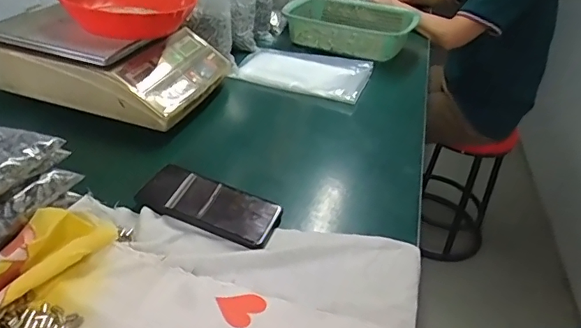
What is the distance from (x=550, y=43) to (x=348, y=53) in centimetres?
52.8

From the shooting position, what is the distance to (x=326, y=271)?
0.497m

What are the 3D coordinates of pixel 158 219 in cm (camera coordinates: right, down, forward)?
(-14.9, 6.2, 53.0)

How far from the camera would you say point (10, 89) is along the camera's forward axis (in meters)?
0.708

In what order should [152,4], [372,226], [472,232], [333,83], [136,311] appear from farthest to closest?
[472,232] → [333,83] → [152,4] → [372,226] → [136,311]

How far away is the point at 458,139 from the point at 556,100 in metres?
0.293

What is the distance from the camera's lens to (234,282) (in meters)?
0.474

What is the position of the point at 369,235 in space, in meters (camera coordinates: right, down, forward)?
(0.092, 0.082, 0.554)

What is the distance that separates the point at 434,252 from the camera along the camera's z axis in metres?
1.675

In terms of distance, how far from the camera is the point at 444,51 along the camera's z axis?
1.308 m

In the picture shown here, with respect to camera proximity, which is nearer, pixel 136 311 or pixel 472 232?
pixel 136 311

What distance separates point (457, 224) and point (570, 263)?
529 millimetres

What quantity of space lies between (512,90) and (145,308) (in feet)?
4.101

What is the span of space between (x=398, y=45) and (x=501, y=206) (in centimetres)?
96.5

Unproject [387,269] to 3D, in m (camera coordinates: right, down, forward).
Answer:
(0.104, 0.114, 0.518)

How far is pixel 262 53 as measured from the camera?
1043 mm

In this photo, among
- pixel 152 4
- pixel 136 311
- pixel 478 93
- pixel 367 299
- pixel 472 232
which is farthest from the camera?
pixel 472 232

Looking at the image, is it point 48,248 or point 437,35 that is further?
point 437,35

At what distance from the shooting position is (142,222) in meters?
0.523

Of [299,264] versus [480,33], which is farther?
[480,33]

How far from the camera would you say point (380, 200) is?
2.096ft

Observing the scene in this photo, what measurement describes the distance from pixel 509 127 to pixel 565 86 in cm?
19.2

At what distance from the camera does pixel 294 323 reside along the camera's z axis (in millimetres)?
443
